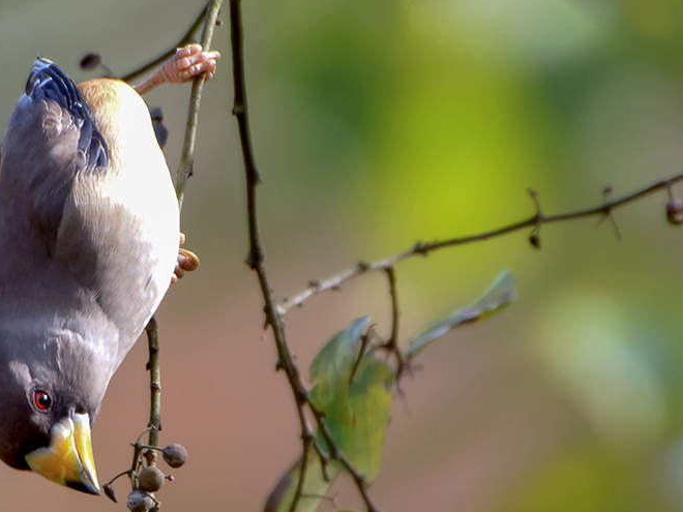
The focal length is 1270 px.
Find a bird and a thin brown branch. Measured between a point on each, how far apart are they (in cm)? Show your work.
Bird: at (73, 261), depth ≈ 43.6 cm
Thin brown branch: at (484, 237), depth ≈ 43.6 cm
Offset across the image ≈ 14.2 cm
Depth offset = 43.6 - 43.6 = 0.0 cm
Total distance = sqrt(offset across the image^2 + depth offset^2) = sqrt(14.2^2 + 0.0^2) = 14.2 cm
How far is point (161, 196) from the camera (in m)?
0.44
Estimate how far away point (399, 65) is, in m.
0.48
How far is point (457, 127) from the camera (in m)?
0.48
